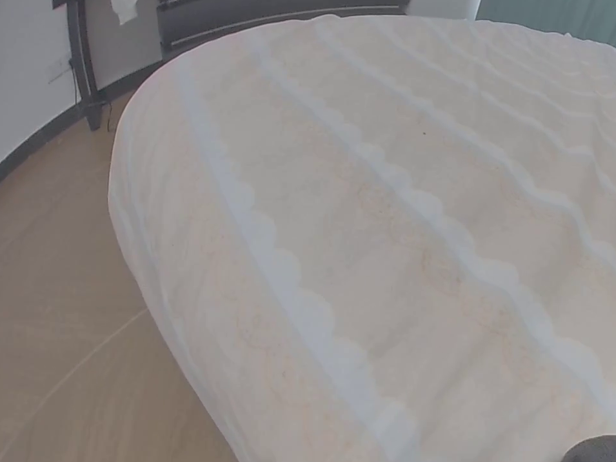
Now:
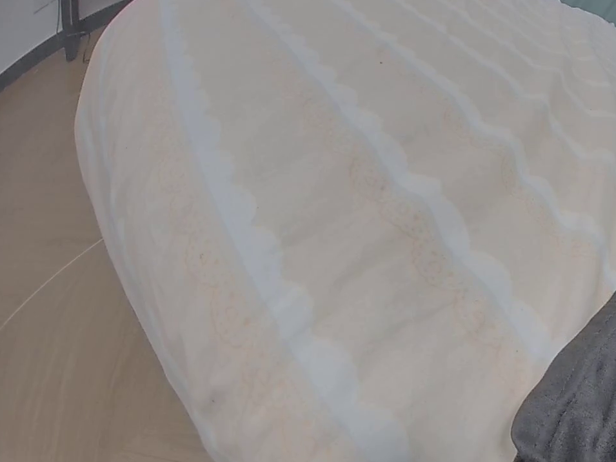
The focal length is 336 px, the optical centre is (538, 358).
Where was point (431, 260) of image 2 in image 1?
[522, 356]
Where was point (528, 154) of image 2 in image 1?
[587, 218]
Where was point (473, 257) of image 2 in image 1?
[560, 346]
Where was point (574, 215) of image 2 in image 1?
out of view
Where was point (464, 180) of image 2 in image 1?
[536, 259]
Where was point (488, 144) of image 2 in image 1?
[549, 213]
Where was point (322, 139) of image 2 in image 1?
[386, 230]
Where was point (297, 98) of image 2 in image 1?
[349, 184]
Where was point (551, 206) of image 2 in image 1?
out of view
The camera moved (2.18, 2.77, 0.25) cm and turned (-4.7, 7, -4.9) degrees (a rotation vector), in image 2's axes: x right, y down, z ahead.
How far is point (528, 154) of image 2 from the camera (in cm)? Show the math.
Same point in image 1: (587, 218)
Lens distortion: too large to triangulate
Depth by eye ≈ 19.9 cm
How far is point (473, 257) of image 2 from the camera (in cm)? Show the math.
Same point in image 1: (560, 346)
Lens distortion: small
With the camera's turn undone = (560, 346) rotated by (4.7, -7, 4.9) degrees = (521, 318)
Disparity in y = 318 - 257 = 61 px
Pixels from centre = 318 - 358 = -40 px
Depth = (focal length × move down - pixels from centre × move ahead) / disparity = (336 × 2.77 - (-40) × 0.25) / 61 = (930.72 - (-10)) / 61 = 940.72 / 61 = 15.4 cm
